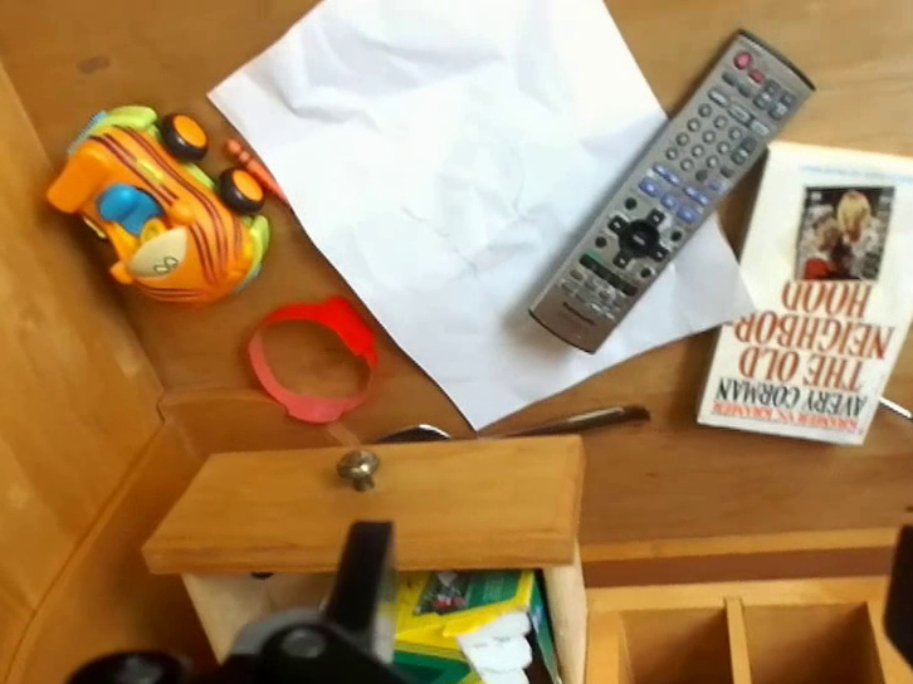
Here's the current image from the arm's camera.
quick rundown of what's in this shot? A wooden desk seen from above with a toy car, a red band, a wrinkled white sheet, a remote, a paperback and an open small drawer, with dark gripper parts at the edge.
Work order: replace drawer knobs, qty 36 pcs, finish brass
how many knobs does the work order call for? The work order calls for 36 pcs.
What's the distance between the toy car @ (169, 226) and the crayon box @ (439, 629)? Tell me briefly. roughly 28.4 cm
Planning a pinch grasp: is the remote @ (672, 189) narrower than the 13 cm finger gap? yes
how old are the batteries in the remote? can't tell from a photo
How long is the remote @ (672, 189)? Answer in a sentence. That's around 19.2 cm.
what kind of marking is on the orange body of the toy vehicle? dark wavy stripes
